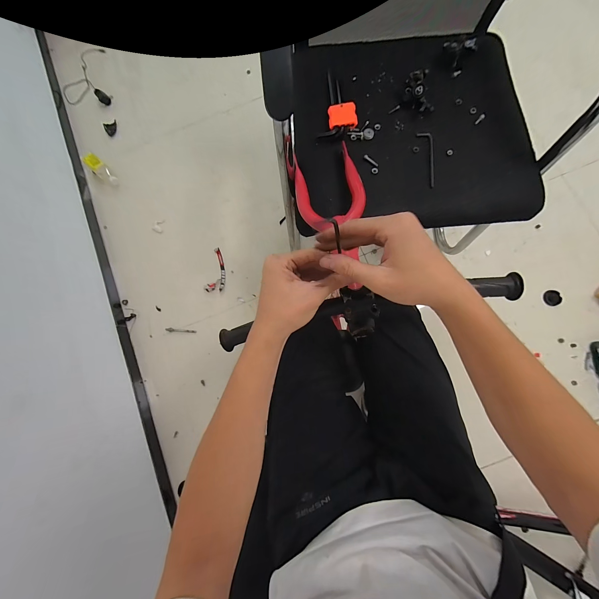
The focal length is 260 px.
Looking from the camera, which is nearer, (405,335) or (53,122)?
(405,335)

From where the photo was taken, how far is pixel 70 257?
2.732ft

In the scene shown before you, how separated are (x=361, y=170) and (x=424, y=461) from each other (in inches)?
20.10

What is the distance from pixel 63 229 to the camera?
0.849 meters

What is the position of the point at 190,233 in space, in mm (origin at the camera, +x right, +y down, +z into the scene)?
(-420, -256, 995)

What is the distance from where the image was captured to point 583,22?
0.851 m

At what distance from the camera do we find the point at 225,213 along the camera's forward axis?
987mm

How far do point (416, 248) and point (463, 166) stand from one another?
0.407 metres

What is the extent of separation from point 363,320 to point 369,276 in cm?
12.8

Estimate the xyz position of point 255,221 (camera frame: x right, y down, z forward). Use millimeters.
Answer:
(-172, -309, 1021)

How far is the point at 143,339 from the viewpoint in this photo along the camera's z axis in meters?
0.957

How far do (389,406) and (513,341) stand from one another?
244mm

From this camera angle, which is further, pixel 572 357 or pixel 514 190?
pixel 572 357

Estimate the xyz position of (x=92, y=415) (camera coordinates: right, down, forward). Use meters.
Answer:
(-0.515, 0.289, 0.642)

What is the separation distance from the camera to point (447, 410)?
0.401 metres

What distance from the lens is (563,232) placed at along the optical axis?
900 millimetres

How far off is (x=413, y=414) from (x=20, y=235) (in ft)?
3.391

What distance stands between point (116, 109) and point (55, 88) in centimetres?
25.0

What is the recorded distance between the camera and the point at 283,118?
0.388 m

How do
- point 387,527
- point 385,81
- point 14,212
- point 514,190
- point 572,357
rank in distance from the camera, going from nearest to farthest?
point 387,527 → point 514,190 → point 385,81 → point 14,212 → point 572,357

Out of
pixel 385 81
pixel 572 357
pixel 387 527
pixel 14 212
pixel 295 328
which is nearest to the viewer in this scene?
pixel 295 328

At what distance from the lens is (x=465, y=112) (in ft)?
1.708

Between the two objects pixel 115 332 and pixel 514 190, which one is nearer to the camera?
pixel 514 190
